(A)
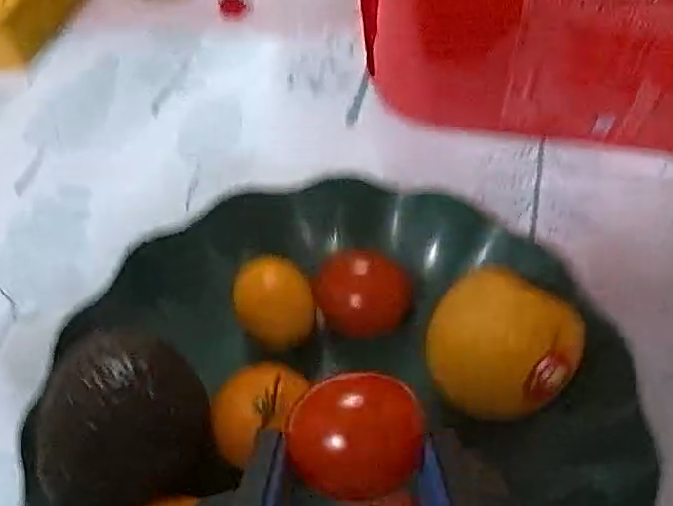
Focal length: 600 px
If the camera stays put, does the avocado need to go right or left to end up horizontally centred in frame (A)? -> Right
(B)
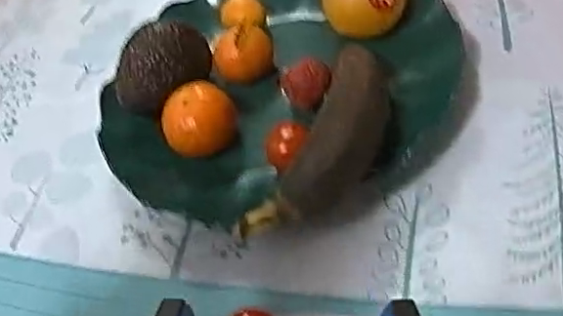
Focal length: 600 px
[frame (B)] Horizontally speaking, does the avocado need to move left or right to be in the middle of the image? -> Right
